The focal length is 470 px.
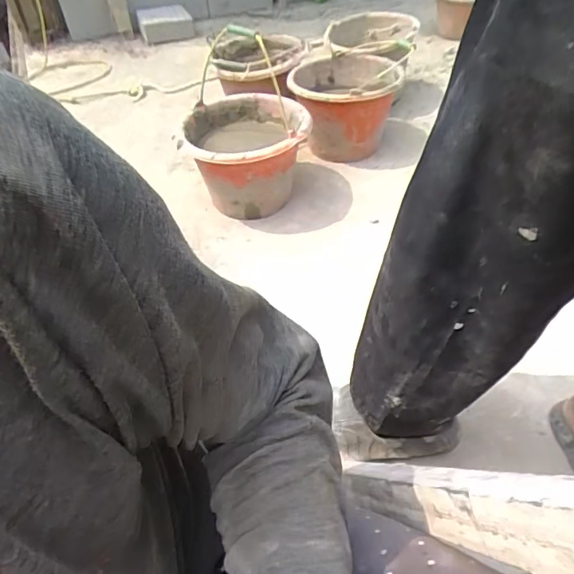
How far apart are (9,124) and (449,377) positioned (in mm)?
444

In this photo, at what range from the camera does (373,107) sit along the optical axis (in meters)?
1.120

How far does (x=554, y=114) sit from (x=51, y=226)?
285 mm

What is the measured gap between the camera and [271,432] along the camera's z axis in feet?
0.918

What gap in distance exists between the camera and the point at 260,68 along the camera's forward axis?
1.202 m

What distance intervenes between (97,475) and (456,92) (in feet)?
1.053

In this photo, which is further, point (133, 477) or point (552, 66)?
point (552, 66)

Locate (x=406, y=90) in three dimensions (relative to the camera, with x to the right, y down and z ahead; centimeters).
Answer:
(40.1, -65.7, 156.7)

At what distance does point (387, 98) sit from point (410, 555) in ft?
3.355

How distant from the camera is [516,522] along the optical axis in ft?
0.710

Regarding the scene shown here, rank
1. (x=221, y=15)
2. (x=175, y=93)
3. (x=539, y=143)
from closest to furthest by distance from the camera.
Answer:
(x=539, y=143) → (x=175, y=93) → (x=221, y=15)

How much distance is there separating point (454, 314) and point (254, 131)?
0.816 metres

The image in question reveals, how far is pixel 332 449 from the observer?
0.303 metres

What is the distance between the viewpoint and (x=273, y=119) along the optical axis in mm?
1121

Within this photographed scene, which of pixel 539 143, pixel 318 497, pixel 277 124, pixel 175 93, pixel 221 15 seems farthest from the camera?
pixel 221 15

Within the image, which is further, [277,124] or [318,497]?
[277,124]

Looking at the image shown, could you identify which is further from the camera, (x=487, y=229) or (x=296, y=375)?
(x=487, y=229)

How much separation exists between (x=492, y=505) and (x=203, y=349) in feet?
0.534

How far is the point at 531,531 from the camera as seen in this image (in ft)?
0.680

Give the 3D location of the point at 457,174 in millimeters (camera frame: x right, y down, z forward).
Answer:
(122, -81, 337)

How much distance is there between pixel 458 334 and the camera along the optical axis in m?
0.436

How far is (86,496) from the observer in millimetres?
169

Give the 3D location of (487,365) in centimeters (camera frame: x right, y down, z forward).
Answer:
(19.2, 7.5, 44.8)
